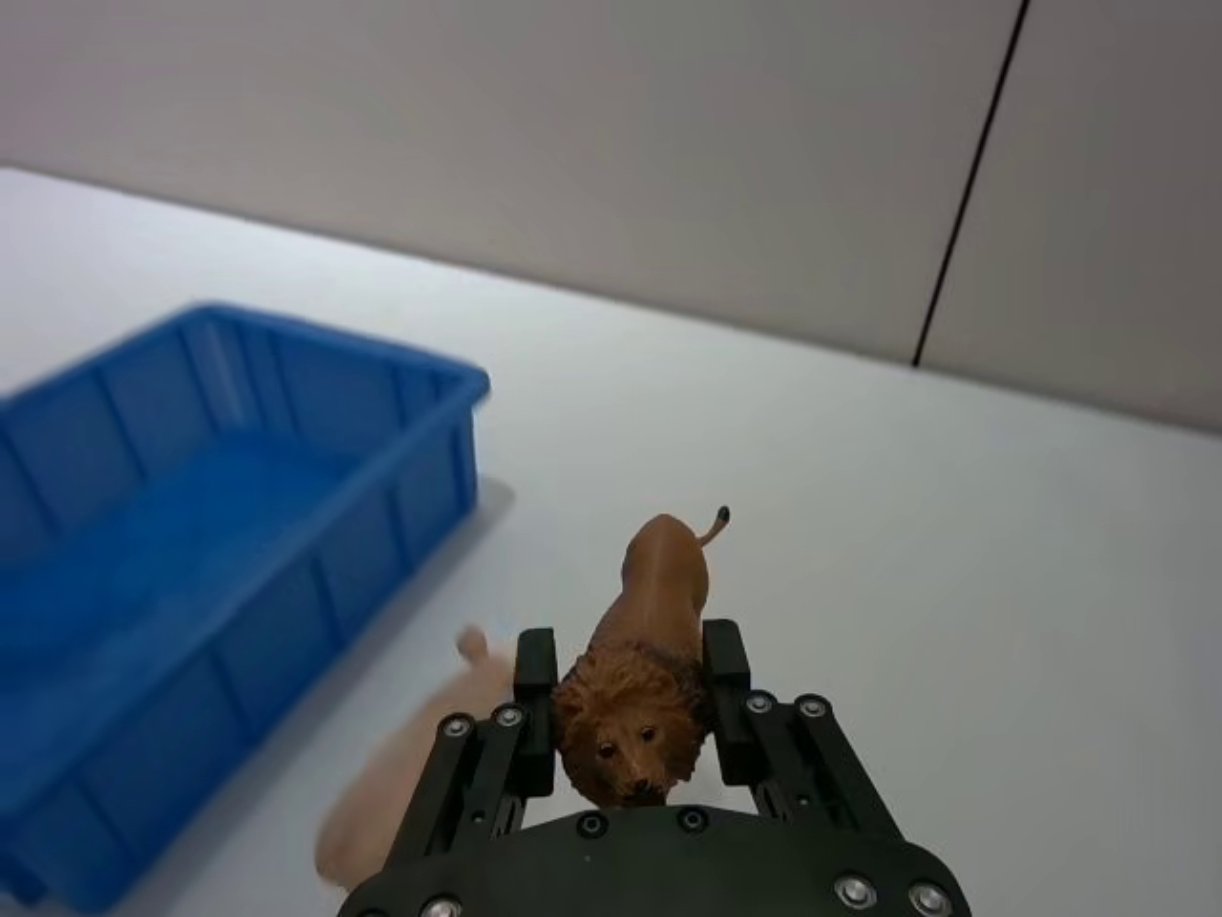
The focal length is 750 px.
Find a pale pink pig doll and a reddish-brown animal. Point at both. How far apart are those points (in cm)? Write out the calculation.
Pale pink pig doll: pixel (363, 822), depth ≈ 19.7 cm
Reddish-brown animal: pixel (631, 702), depth ≈ 15.1 cm
Offset in the image plane ≈ 8.3 cm
Depth offset = 19.7 − 15.1 = 4.6 cm
Straight-line distance = √(offset in the image plane² + depth offset²) = √(8.3² + 4.6²) = 9.5 cm
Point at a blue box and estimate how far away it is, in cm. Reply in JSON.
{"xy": [226, 486], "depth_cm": 38.2}
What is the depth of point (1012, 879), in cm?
24.4
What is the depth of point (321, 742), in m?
0.272
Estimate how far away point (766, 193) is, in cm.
49.7
